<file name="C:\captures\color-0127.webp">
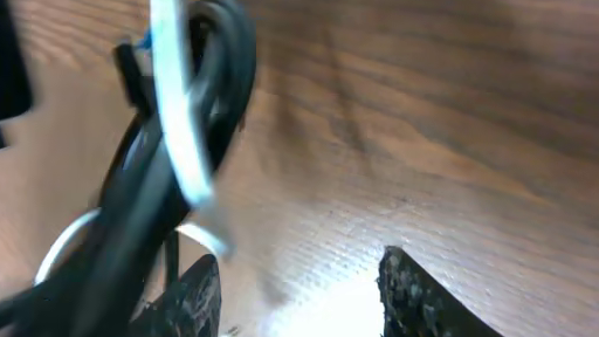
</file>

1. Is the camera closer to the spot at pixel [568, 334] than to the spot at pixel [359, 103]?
Yes.
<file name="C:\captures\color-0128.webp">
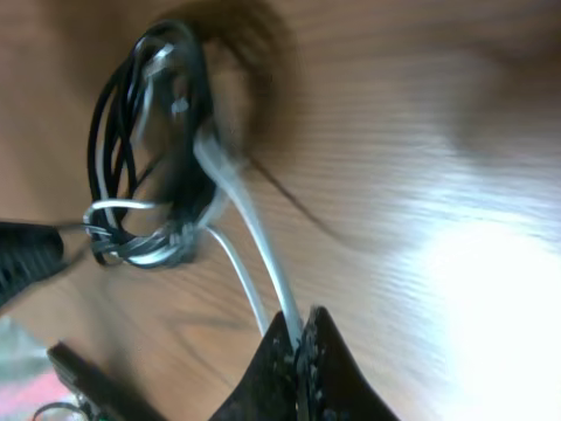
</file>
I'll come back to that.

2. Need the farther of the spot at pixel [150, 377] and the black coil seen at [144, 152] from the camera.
spot at pixel [150, 377]
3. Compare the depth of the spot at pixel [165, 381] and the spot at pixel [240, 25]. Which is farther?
spot at pixel [165, 381]
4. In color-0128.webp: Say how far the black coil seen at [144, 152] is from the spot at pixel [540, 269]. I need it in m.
0.205
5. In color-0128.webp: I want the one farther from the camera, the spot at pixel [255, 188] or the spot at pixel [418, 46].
spot at pixel [255, 188]
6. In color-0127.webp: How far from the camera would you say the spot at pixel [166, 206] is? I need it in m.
0.116
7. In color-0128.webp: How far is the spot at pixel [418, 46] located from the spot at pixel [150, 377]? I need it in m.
0.391
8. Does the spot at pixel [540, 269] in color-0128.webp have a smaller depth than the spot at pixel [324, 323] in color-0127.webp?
Yes.
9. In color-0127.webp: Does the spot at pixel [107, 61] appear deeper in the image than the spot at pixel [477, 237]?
Yes.
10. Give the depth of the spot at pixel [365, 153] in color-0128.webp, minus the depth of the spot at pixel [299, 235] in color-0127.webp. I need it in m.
-0.064
